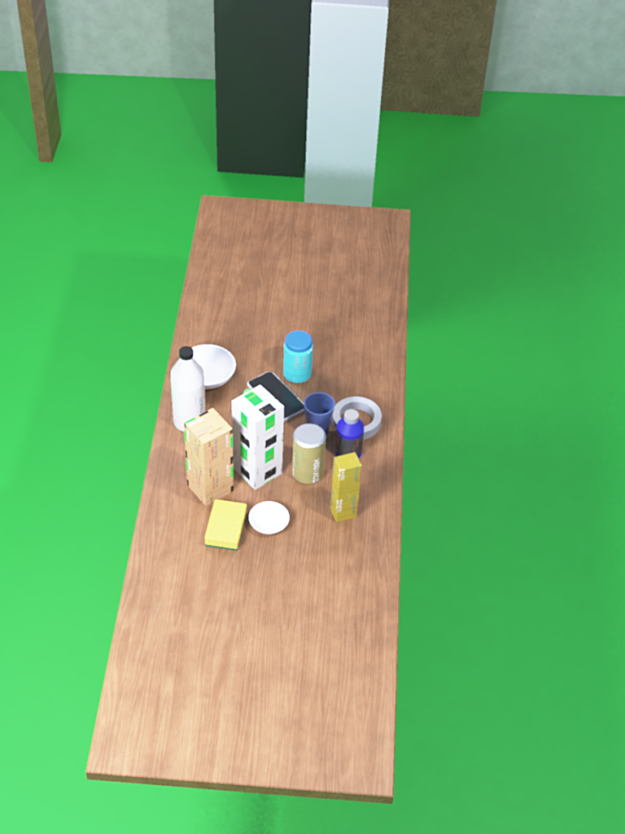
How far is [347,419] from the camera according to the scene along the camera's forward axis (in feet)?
9.08

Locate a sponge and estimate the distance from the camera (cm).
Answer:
[225,524], 268.2 cm

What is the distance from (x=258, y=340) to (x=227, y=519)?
1.803 ft

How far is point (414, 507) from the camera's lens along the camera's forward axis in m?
3.87

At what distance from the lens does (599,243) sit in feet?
15.46

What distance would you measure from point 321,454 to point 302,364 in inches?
11.26

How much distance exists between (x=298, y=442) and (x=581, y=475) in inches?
59.50

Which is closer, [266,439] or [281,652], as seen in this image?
[281,652]

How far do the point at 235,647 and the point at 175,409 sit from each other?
22.76 inches

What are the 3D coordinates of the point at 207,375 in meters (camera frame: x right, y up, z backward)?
(-0.234, 0.094, -2.999)

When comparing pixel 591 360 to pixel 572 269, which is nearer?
pixel 591 360

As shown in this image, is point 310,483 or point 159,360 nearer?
point 310,483

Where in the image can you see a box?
(345,486)

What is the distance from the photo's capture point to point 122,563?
369.8cm

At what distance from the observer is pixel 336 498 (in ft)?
8.82

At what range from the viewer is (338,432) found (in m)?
2.80

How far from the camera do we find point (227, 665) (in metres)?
2.49

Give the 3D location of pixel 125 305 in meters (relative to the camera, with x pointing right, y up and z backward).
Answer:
(-0.615, 0.369, -4.409)

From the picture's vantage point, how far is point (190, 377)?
2776 mm
